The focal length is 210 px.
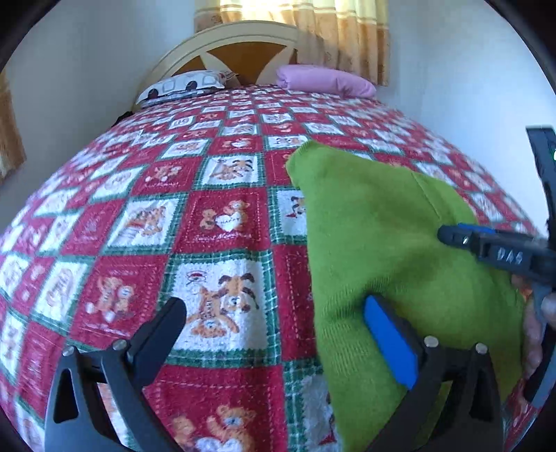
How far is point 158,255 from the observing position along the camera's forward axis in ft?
0.557

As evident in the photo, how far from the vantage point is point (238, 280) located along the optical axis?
0.514ft

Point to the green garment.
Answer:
(378, 239)

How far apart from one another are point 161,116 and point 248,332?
2.727 feet

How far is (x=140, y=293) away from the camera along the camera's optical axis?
14.1 centimetres

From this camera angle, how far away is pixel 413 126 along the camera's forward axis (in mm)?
603

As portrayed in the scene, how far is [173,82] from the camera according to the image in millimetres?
928

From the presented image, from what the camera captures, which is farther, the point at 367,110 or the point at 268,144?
the point at 367,110

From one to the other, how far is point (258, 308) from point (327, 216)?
0.085 meters

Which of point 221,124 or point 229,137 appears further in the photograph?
point 221,124

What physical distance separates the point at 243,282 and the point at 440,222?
18.7 cm

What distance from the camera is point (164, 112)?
0.702m

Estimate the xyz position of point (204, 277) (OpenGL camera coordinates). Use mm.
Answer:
(-52, -32, -158)

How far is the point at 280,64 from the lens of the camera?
1.148 metres

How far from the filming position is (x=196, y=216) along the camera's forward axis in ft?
0.684

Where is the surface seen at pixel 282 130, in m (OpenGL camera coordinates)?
(0.022, 0.217, -0.393)

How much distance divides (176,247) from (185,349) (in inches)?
3.69

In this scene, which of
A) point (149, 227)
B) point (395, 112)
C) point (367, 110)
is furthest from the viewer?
point (395, 112)
